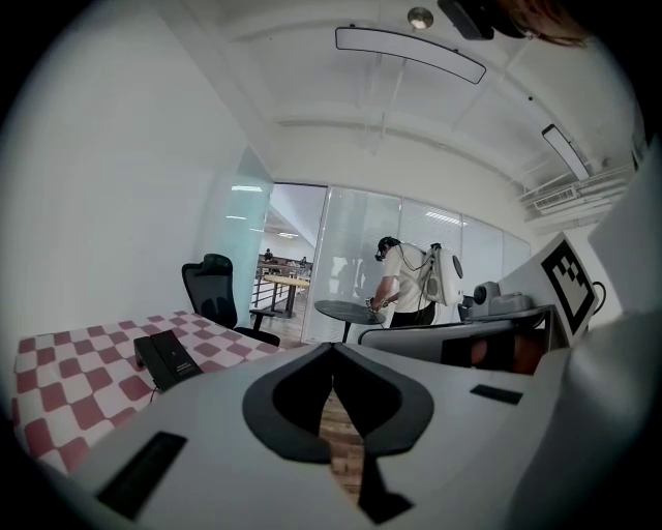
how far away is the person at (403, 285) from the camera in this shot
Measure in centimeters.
111.7
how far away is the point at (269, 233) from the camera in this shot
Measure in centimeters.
295.3
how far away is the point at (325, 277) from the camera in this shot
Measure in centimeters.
220.5
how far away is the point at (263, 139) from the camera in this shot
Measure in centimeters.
193.0
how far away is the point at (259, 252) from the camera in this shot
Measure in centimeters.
231.6
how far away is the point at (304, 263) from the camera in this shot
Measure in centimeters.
289.0
